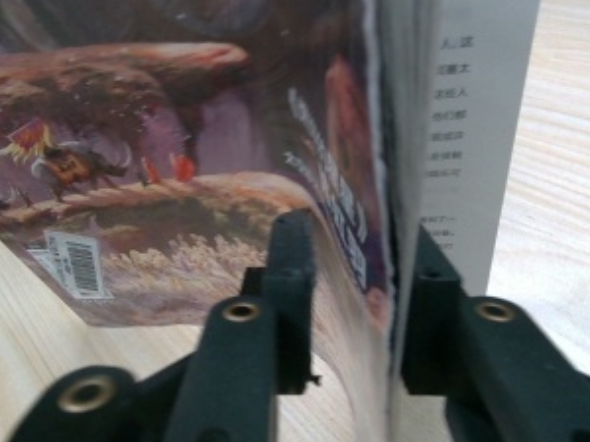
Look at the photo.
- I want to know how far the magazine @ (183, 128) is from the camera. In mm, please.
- Maybe 97 mm.
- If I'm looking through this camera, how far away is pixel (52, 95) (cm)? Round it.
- Depth: 9 cm.
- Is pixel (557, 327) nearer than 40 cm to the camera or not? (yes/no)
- yes
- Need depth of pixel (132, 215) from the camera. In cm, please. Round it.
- The camera is 14 cm from pixel (132, 215).
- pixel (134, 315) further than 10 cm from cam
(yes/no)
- yes
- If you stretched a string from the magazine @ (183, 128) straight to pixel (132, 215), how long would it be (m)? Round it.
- That's roughly 0.05 m.
